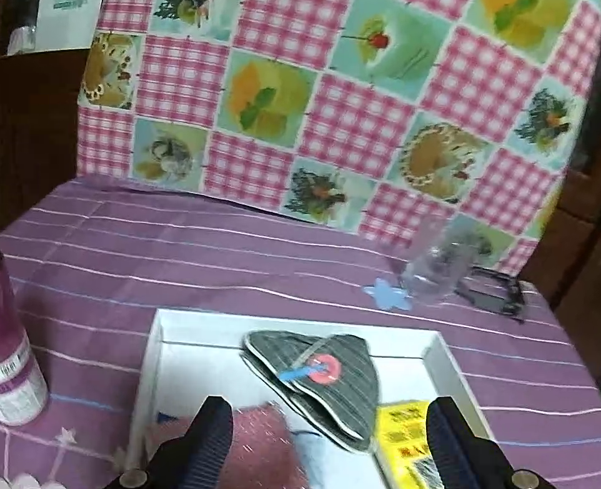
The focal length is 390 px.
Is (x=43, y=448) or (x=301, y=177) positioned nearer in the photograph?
(x=43, y=448)

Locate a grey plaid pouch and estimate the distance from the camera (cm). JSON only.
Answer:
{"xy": [319, 378], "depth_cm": 27.5}

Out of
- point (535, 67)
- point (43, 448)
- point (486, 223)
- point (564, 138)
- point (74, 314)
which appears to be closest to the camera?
point (43, 448)

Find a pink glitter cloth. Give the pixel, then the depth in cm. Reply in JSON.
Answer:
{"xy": [256, 459], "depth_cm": 22.4}

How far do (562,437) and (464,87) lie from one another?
1.397 feet

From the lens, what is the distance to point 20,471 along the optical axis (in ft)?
0.60

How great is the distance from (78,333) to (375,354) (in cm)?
29.2

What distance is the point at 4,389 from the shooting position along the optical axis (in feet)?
0.62

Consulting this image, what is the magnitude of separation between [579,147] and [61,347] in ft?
2.47

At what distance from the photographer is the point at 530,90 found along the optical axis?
1.312 ft

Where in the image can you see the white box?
(293, 318)

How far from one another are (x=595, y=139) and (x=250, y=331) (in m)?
0.62

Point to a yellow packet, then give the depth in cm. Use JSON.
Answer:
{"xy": [403, 447], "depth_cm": 25.1}

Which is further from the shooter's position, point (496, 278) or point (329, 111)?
point (496, 278)

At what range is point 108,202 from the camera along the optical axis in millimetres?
536

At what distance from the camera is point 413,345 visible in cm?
36.3

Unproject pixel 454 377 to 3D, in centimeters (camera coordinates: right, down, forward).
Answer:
(14.1, 11.9, 31.4)

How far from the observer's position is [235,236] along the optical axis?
1.702ft

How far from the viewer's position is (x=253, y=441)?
0.769ft

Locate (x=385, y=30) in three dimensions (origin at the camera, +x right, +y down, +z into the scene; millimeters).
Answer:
(95, -261, 402)

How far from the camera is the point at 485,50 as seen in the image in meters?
0.39
